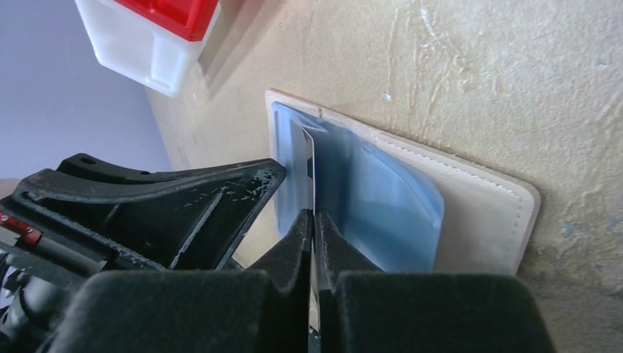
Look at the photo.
1. Checking: how far is point (510, 127) from my camera right now, in meters?
0.086 m.
2. Distance of point (244, 79) from camera < 0.5 m?
Yes.
3. camera distance: point (175, 101) less than point (484, 96)?
No.
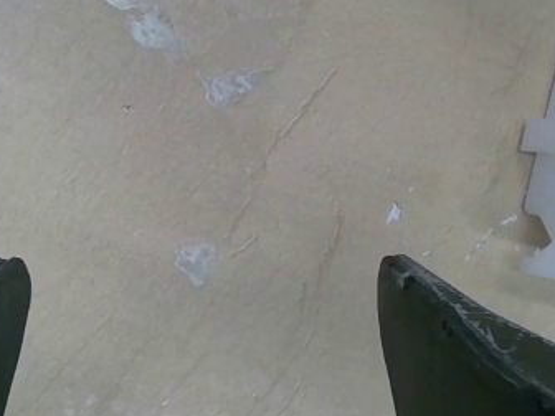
4. Checking: how far is point (339, 15) from my camera right now, in meters?
0.287 m.
5. Distance of point (68, 73) from camera < 0.56 m?
Yes.
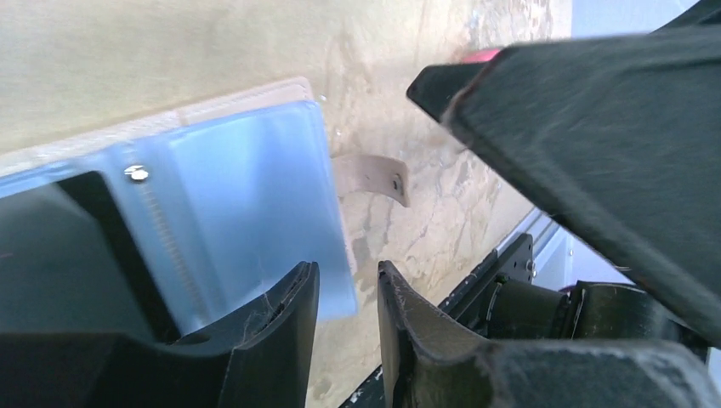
6. Checking: how far is point (343, 258) from my camera right now, in meters?
0.177 m.
7. Distance of point (144, 348) from camera < 0.017 m?
No.
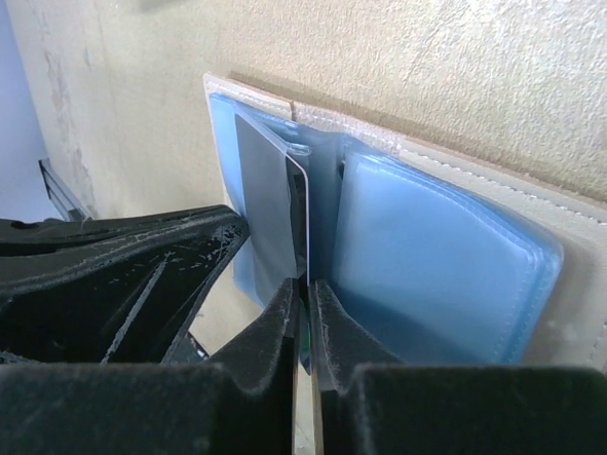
8. Checking: how far is point (232, 218) from my camera right now, in meters?
0.180 m.
9. Distance of point (467, 136) from camera < 0.2 m?
Yes.
